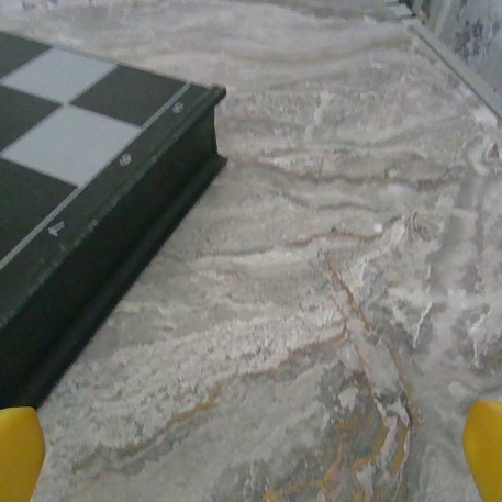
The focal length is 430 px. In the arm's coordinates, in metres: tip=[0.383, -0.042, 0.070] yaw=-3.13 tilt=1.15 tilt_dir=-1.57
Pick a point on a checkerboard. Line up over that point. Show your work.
Checkerboard: pixel (8, 165)
Where the gripper would land: (252, 487)
Gap right in the image ≈ -0.093 m
Gap up in the image ≈ 0.103 m
Image right, in the arm's axes = (cos(yaw), sin(yaw)) = (cos(-3.13), sin(-3.13)) = (-1.000, -0.012)
Image up, in the arm's axes = (-sin(yaw), cos(yaw)) = (0.012, -1.000)
Move = gap right * image right + gap up * image up = -0.093 * (-1.000, -0.012) + 0.103 * (0.012, -1.000) = (0.094, -0.102) m
New position = tip + move = (0.383, -0.042) + (0.094, -0.102) = (0.477, -0.144) m
Length of the move = sqrt(0.094^2 + (-0.102)^2) = 0.139 m
Lined up already (within 0.02 m)? 0.139 >= 0.02, so no
